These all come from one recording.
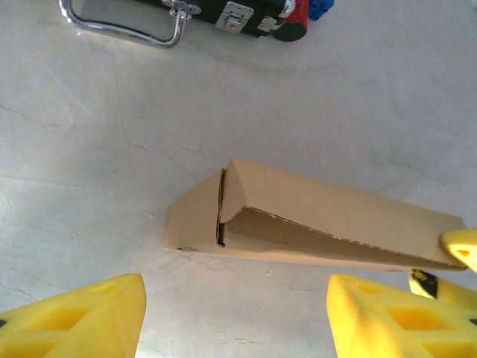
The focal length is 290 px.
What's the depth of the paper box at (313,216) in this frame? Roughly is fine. 15 centimetres
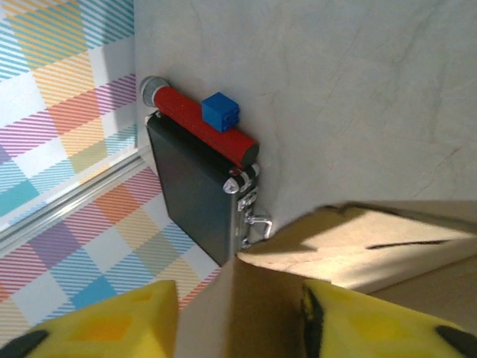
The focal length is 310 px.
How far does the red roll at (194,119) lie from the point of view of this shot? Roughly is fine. 44 centimetres
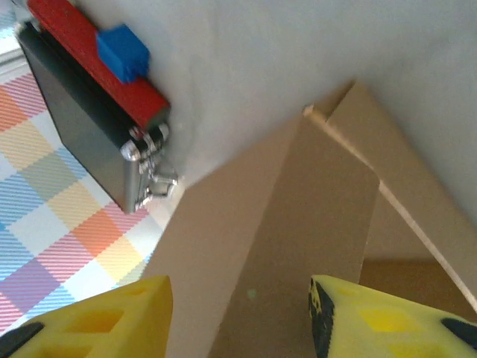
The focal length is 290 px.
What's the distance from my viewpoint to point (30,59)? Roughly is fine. 35 centimetres
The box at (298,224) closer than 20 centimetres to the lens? yes
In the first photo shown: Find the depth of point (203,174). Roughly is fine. 29 centimetres
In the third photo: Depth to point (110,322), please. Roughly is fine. 7 centimetres
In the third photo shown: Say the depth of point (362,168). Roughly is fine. 13 centimetres
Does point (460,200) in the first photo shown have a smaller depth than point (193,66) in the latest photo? no
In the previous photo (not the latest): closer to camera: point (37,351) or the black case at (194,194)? point (37,351)
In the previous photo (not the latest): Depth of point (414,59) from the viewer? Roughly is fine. 23 centimetres
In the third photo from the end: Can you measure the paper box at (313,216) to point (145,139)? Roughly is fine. 18 centimetres
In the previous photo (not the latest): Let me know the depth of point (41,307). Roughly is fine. 69 centimetres
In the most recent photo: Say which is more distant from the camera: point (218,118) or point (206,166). point (206,166)
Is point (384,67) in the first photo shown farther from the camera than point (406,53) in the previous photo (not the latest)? yes
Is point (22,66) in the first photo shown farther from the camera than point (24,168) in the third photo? no
